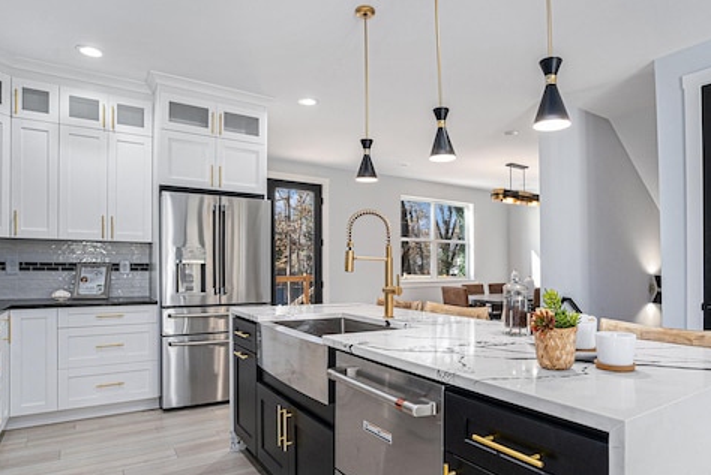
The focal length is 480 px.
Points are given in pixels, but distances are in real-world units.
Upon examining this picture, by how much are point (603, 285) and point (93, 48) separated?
180 inches

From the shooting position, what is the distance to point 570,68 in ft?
11.6

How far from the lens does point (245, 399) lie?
9.46 feet

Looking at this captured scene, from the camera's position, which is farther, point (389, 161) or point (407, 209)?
point (407, 209)

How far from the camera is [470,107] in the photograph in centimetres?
444

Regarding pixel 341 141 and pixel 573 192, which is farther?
pixel 341 141

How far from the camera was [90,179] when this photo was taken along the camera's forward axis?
4020mm

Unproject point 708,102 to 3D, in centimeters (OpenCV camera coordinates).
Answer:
(231, -88, 299)

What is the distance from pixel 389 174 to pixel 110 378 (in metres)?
4.89

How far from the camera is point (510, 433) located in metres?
1.06

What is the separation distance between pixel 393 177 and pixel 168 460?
5550 mm

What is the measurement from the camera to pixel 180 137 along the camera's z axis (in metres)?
4.18

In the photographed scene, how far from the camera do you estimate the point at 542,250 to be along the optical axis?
4379mm

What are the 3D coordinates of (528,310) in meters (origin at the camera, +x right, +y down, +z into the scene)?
(0.68, 0.29, 1.83)

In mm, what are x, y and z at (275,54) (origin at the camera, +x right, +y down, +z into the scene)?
(-556, -1294, 3526)

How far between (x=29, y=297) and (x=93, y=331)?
72 cm

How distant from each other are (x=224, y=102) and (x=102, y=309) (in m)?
1.98

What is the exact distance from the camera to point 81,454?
3.11 m

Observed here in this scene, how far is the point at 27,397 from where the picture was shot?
361cm

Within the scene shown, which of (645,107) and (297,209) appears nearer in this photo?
(645,107)

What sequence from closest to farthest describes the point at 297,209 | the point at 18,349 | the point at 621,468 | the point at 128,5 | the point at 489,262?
the point at 621,468 → the point at 128,5 → the point at 18,349 → the point at 297,209 → the point at 489,262

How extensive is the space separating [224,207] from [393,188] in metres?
3.92

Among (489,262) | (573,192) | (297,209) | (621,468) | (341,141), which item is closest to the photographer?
(621,468)
